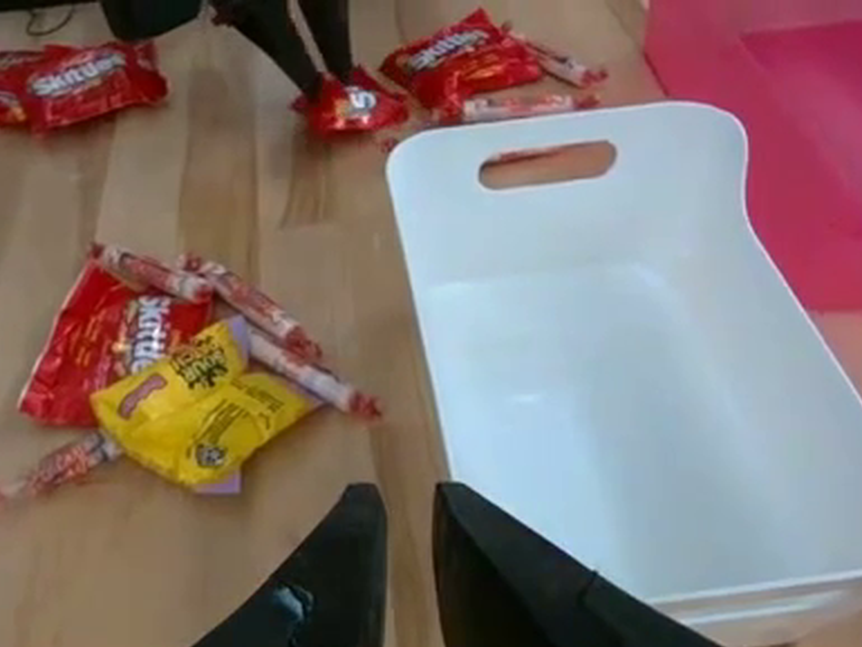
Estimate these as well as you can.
How far across, left or right, is the white bin at pixel (695,404) from the jaws? Use cm. A rough figure will do. Answer in JSON. Use signs: + is right. -> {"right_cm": 13}
How far away does the white bin at pixel (695,404) sit from the point where this was shot? Use cm. A rough figure will do. Answer in JSON. -> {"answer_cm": 29}
